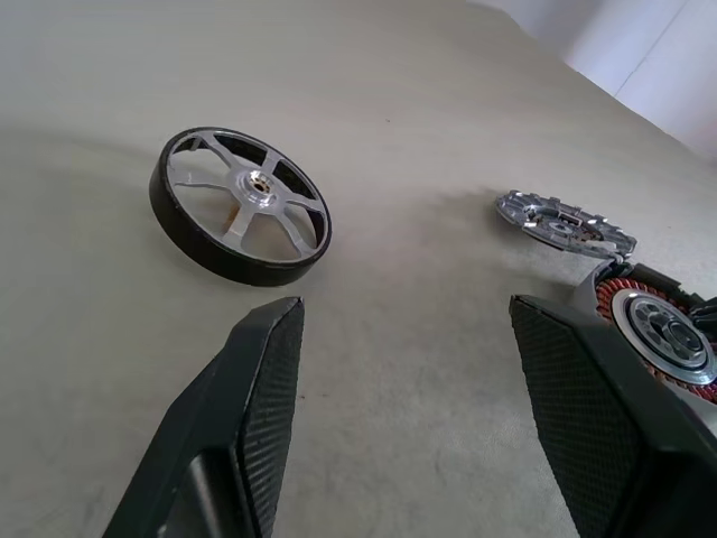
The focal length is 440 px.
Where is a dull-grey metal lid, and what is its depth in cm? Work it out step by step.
Location: (561, 224)
Edges: (496, 199), (631, 252)
Apparent size = √((631 − 496)² + (252 − 199)²) = 145 px
Physical size ≈ 9.1 cm
Distance = focal length × physical size / apparent size = 440 × 9.1 / 145 = 27.6 cm
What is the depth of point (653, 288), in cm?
26.4
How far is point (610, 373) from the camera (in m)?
0.066
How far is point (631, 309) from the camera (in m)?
0.236
